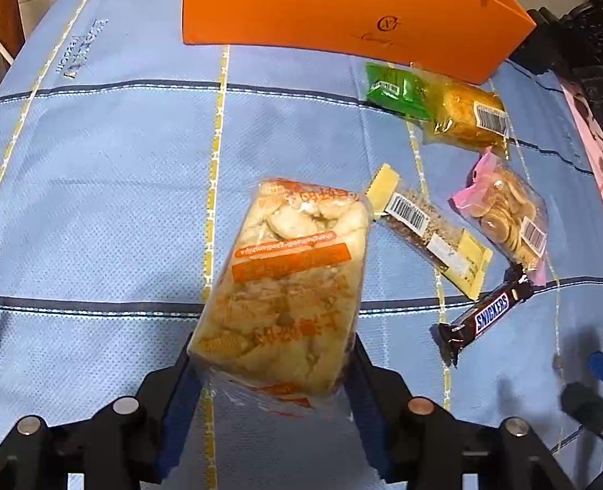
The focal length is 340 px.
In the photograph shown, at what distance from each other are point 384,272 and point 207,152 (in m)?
0.140

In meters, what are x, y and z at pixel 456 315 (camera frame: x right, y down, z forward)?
(0.113, 0.050, 0.225)

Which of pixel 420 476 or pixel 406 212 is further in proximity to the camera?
pixel 406 212

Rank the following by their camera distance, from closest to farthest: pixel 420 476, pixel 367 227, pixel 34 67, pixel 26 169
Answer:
pixel 420 476 → pixel 367 227 → pixel 26 169 → pixel 34 67

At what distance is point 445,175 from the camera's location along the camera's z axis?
0.867ft

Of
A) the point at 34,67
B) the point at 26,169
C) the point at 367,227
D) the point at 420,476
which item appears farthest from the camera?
the point at 34,67

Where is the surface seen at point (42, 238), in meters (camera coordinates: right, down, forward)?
(-0.157, -0.006, 0.163)

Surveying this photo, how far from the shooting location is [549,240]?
28.5 cm

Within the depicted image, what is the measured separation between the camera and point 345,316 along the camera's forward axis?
103mm

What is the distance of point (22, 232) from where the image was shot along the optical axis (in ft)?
0.524

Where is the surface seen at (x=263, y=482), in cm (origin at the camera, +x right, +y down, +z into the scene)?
(-1.9, 13.4, 15.7)

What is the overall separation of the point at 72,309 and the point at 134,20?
25.8 cm

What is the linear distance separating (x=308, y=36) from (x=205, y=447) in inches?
12.28

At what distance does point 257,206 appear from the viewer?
0.120 metres

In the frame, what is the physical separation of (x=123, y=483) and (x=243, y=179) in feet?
0.611

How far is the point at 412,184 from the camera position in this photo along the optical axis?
250 millimetres

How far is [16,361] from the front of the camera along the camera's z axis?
0.449 ft

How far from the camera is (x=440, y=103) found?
0.836 ft

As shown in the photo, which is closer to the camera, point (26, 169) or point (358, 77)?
point (26, 169)

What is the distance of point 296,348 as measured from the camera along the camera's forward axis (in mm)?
96

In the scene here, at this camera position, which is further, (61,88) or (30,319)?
(61,88)

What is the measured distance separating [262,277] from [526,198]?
260mm

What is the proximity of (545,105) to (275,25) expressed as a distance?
1.407 feet
